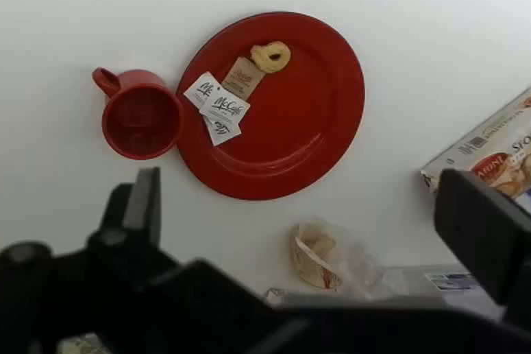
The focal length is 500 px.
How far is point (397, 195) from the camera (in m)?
0.752
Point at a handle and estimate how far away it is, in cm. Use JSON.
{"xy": [105, 78], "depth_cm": 56.3}
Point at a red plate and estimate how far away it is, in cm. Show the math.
Position in the image: (299, 124)
Edges: (270, 12), (270, 198)
Size in the image = 198 - 12 = 186 px
Actual size ≈ 25.0 cm
Depth = focal length * actual size / size in the image = 500 * 25.0 / 186 = 67.2 cm
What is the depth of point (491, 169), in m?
0.671
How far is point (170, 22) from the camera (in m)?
0.596
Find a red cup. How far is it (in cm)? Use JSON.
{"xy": [141, 123], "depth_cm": 60.6}
